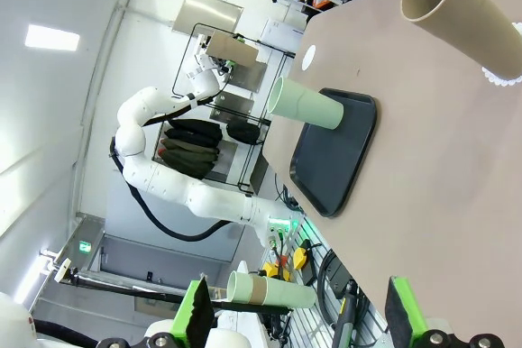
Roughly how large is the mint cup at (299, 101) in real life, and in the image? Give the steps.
Physical size: about 17.5 cm
Opposite edges: (270, 92), (342, 116)
Size in pixels = sqrt((342 - 270)^2 + (116 - 92)^2) = 76 px
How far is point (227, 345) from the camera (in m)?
0.446
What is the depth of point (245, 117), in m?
4.462
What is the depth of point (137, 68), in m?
3.840
